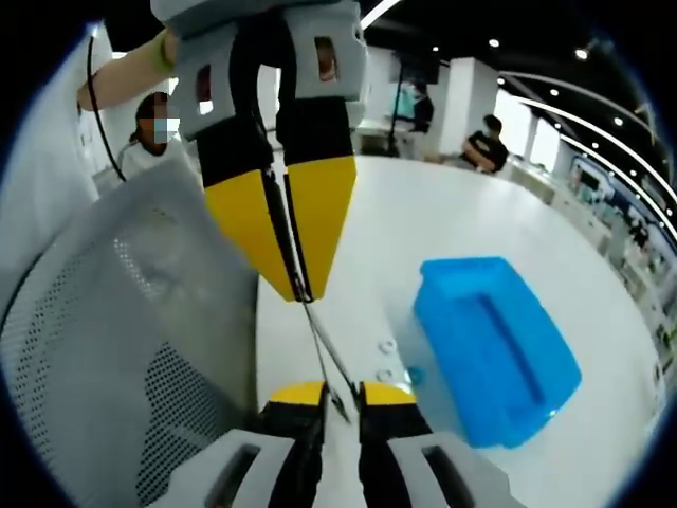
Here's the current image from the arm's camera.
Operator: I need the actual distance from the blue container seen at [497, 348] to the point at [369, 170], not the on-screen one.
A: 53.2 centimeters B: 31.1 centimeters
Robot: A
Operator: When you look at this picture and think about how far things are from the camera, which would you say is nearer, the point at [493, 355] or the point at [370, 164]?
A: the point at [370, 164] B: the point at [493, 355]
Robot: B
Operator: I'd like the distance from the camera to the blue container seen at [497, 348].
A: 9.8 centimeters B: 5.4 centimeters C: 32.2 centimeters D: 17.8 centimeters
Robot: D
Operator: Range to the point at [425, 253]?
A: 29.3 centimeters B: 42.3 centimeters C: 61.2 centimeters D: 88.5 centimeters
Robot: A
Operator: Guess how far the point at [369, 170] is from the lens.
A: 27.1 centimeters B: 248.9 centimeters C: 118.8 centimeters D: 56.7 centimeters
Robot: D
